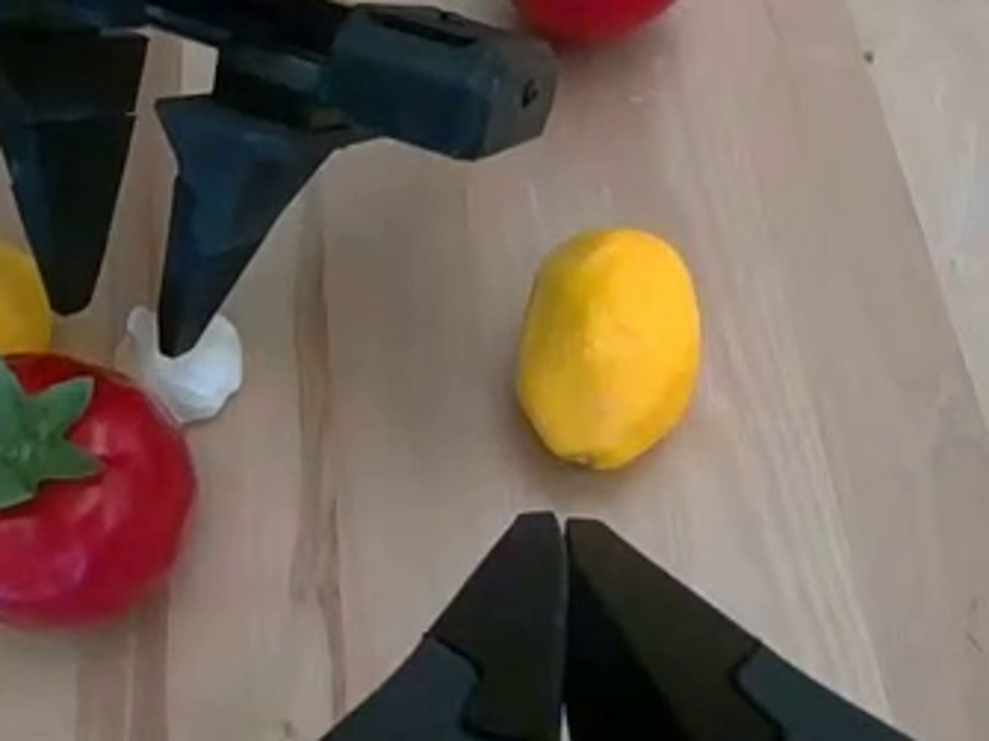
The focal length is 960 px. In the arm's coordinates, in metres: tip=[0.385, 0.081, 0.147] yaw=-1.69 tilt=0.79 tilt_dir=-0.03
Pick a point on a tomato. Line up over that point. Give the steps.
Tomato: pixel (45, 473)
Where the gripper would land: (574, 702)
Error right in the image: about -0.115 m
Error up in the image: about 0.042 m
Image right, in the arm's axes = (cos(yaw), sin(yaw)) = (cos(-1.69), sin(-1.69)) = (-0.119, -0.993)
Image up, in the arm's axes = (-sin(yaw), cos(yaw)) = (0.993, -0.119)
Move = error right * image right + error up * image up = -0.115 * (-0.119, -0.993) + 0.042 * (0.993, -0.119) = (0.055, 0.109) m
Goal = tip + move = (0.385, 0.081) + (0.055, 0.109) = (0.440, 0.190) m
Length of the move = sqrt(0.055^2 + 0.109^2) = 0.122 m
Lined up to begin with (within 0.02 m)? 0.122 >= 0.02, so no
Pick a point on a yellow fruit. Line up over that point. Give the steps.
Yellow fruit: pixel (609, 329)
Where the gripper would land: (574, 702)
Error right in the image: about 0.012 m
Error up in the image: about 0.083 m
Image right, in the arm's axes = (cos(yaw), sin(yaw)) = (cos(-1.69), sin(-1.69)) = (-0.119, -0.993)
Image up, in the arm's axes = (-sin(yaw), cos(yaw)) = (0.993, -0.119)
Move = error right * image right + error up * image up = 0.012 * (-0.119, -0.993) + 0.083 * (0.993, -0.119) = (0.081, -0.022) m
Goal = tip + move = (0.385, 0.081) + (0.081, -0.022) = (0.466, 0.059) m
Length of the move = sqrt(0.081^2 + (-0.022)^2) = 0.084 m
Lined up to begin with (within 0.02 m)? 0.084 >= 0.02, so no
